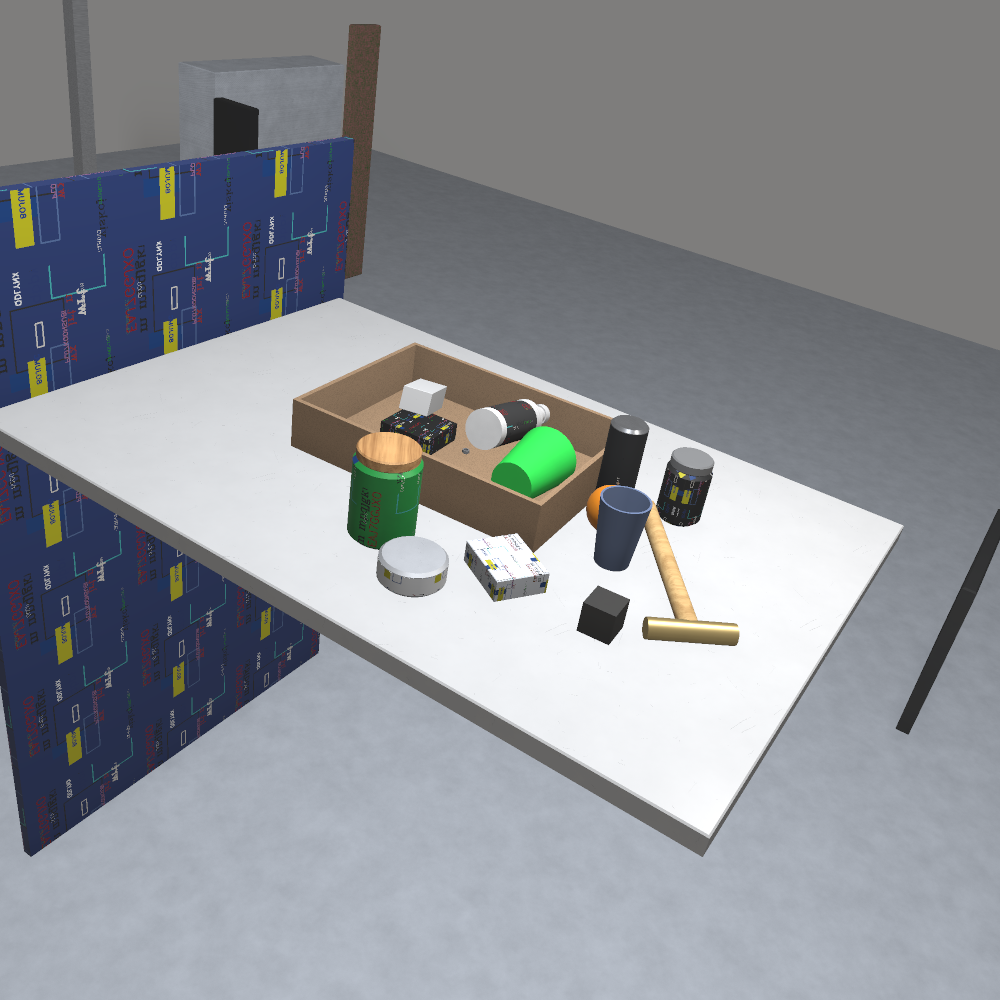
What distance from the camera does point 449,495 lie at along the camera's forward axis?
4.388 ft

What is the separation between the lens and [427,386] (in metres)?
1.529

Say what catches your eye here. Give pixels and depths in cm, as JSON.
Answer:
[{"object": "box", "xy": [506, 567], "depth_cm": 121.9}]

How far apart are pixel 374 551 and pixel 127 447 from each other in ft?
1.305

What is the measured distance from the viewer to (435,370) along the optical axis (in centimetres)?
163.9

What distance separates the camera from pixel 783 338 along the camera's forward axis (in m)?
4.820

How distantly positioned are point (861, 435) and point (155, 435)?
3211mm

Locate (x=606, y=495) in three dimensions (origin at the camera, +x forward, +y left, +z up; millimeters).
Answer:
(1291, -136, 6)

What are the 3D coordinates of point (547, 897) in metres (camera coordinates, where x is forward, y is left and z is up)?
(1.945, -0.091, -0.764)

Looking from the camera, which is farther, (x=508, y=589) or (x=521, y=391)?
(x=521, y=391)

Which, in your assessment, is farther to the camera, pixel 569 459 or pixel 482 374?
pixel 482 374

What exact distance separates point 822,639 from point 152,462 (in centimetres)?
89.8

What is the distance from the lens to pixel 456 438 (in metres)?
1.539

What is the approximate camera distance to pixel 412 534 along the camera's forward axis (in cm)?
127.9

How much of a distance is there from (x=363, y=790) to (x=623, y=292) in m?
3.490

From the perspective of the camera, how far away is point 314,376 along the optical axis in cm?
165.6

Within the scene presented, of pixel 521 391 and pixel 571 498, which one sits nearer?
pixel 571 498

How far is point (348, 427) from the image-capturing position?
1.382 m
